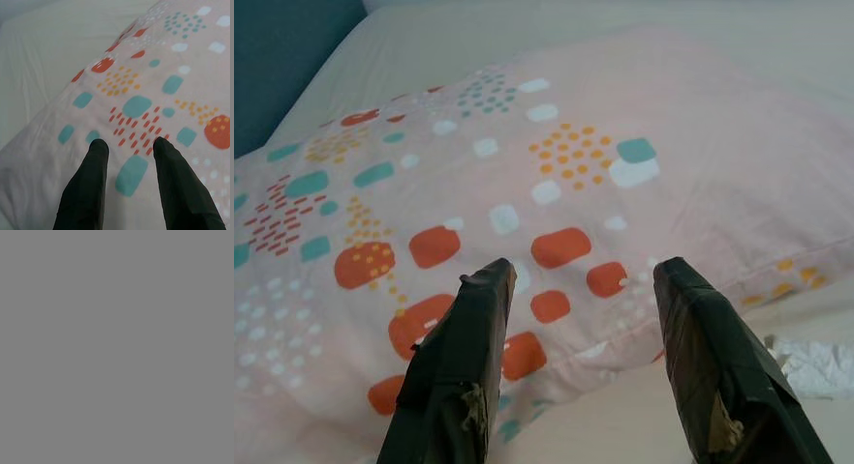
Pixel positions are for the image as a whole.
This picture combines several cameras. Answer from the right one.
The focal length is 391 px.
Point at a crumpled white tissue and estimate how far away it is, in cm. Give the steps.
Position in the image: (808, 361)
Edges: (809, 398), (812, 341)
Span in the image = √((812 - 809)² + (398 - 341)²) = 57 px
Physical span ≈ 4.3 cm
Distance from the camera = focal length × physical span / span in the image = 391 × 4.3 / 57 = 29.5 cm
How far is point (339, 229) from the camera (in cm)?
24.3
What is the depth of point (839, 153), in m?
0.309
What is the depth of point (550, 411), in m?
0.305
